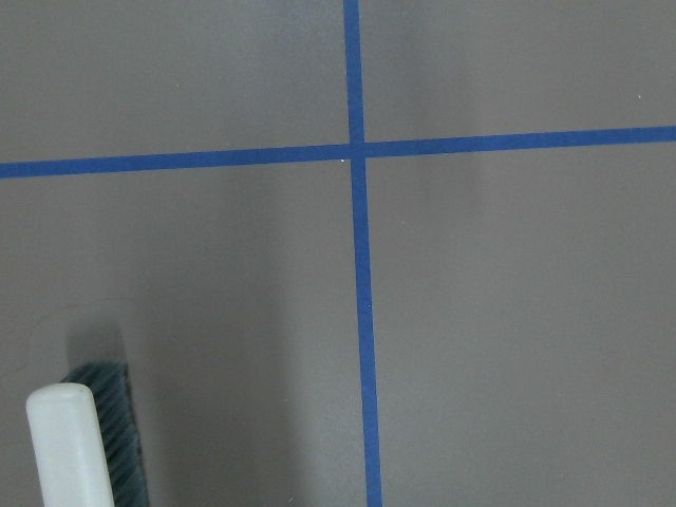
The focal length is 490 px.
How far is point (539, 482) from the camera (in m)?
0.324
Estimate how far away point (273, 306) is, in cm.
32.3
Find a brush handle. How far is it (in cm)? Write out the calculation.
Pixel: (61, 409)
Endpoints: (35, 454), (102, 442)
Apparent size = √((102 - 35)² + (454 - 442)²) = 68 px
True size ≈ 3.6 cm
Distance from the camera = focal length × true size / apparent size = 490 × 3.6 / 68 = 25.9 cm
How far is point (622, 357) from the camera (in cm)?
32.1
